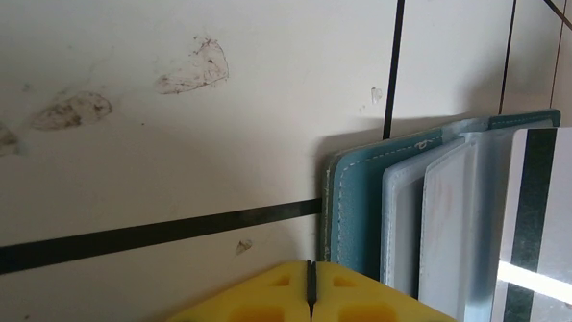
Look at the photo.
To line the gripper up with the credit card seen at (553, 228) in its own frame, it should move 9.7 cm right and 2.5 cm down.
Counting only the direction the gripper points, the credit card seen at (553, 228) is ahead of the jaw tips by 5.1 cm.
